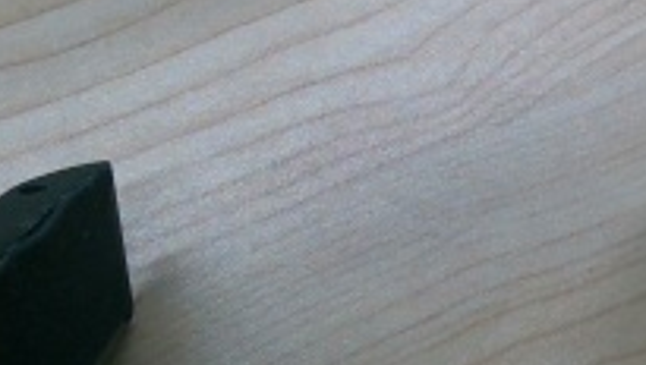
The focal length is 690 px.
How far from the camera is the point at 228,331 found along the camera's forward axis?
100 millimetres

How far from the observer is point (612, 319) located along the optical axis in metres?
0.096

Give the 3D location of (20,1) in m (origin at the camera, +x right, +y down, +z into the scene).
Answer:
(-0.053, -0.032, 0.128)

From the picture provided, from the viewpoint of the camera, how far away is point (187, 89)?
0.118 metres

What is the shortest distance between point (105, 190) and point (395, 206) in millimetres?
42

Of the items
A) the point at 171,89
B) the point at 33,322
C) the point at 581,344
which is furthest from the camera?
the point at 171,89

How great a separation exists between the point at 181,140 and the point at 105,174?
27 mm

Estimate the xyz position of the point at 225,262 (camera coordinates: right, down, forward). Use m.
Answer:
(-0.014, 0.012, 0.104)

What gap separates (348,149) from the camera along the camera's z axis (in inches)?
4.36

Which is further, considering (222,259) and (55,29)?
(55,29)

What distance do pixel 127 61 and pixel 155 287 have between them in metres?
0.041

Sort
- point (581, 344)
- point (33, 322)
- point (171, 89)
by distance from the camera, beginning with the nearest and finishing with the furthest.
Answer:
point (33, 322), point (581, 344), point (171, 89)

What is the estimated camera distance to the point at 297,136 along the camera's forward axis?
11.2 cm

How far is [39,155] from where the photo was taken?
0.374ft

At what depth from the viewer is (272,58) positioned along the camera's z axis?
119 mm

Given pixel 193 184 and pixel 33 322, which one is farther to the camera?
pixel 193 184

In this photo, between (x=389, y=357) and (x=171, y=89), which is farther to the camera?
(x=171, y=89)

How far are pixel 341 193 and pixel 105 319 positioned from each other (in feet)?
0.130

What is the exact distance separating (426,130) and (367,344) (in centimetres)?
3.6

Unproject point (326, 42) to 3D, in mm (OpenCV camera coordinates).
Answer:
(1, -24, 120)

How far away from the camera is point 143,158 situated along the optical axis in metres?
0.113

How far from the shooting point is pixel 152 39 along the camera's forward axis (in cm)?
12.2

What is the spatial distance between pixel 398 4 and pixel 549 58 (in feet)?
0.092
